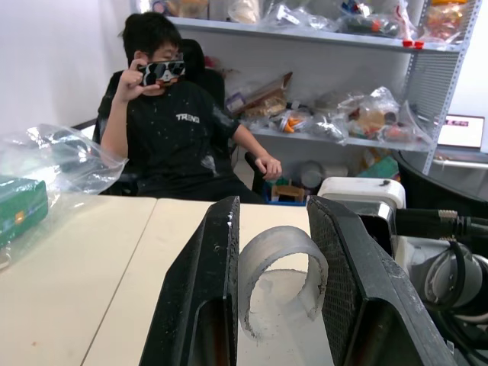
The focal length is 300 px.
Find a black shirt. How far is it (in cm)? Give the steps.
Pixel: (180, 133)
Edge pixels: (167, 88), (197, 184)
Size in the image = √((197 − 167)² + (184 − 88)²) = 101 px
Real size ≈ 33.2 cm
Distance = focal length × real size / size in the image = 300 × 33.2 / 101 = 98.6 cm
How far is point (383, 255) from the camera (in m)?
0.068
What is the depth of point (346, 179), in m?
0.167
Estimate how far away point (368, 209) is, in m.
0.151
